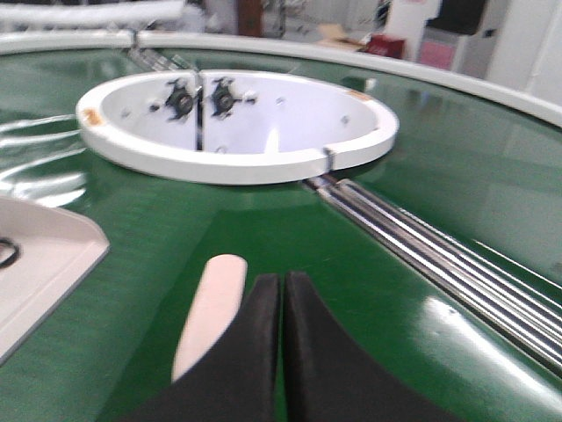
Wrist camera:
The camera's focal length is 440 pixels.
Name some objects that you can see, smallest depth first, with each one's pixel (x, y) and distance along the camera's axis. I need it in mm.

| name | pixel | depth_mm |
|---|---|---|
| beige tray | [59, 247] | 488 |
| black knob | [182, 102] | 1067 |
| black knob | [223, 100] | 1134 |

